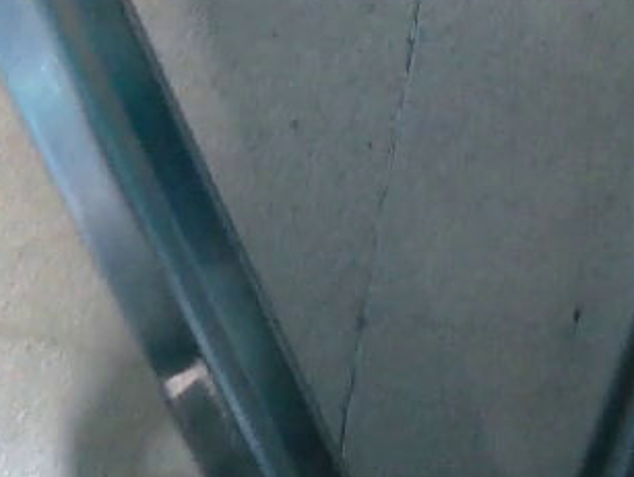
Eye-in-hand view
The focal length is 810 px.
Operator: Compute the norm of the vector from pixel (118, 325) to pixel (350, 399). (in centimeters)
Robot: Just about 3.0cm.
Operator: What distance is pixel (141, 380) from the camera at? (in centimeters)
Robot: About 10.3cm.
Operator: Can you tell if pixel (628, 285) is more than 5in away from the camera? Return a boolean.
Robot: false
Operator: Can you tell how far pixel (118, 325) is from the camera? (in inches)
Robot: It's roughly 4.0in from the lens.
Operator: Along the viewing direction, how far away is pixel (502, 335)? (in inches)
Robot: Somewhere near 3.7in.
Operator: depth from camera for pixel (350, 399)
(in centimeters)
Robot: Estimated at 9.9cm.
